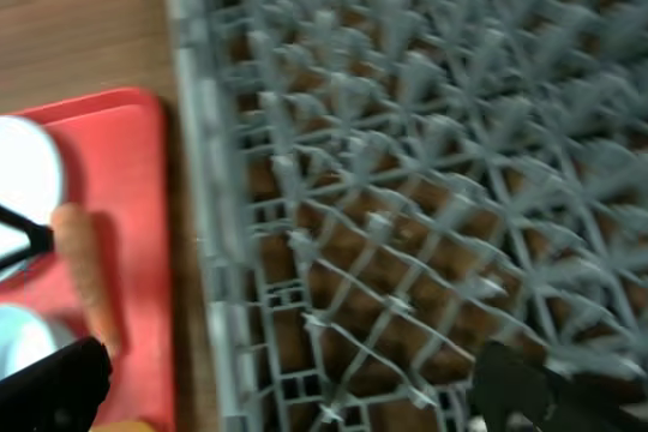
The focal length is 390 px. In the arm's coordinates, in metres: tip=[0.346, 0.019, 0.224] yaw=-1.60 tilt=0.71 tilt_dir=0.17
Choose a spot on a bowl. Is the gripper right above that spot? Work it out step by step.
Bowl: pixel (6, 337)
Spot straight below the gripper: (336, 331)
Error right in the picture ≈ -0.305 m
Error up in the picture ≈ -0.011 m
Picture right, in the arm's axes = (cos(yaw), sin(yaw)) = (cos(-1.60), sin(-1.60)) = (-0.029, -1.000)
Picture up, in the arm's axes = (-sin(yaw), cos(yaw)) = (1.000, -0.029)
Move = error right × picture right + error up × picture up = -0.305 × (-0.029, -1.000) + (-0.011) × (1.000, -0.029) = (-0.002, 0.305) m
New position = tip + move = (0.346, 0.019) + (-0.002, 0.305) = (0.344, 0.324) m
Length of the move = √((-0.002)² + 0.305²) = 0.305 m
Lined up (within 0.02 m)? 0.305 ≥ 0.02, so no
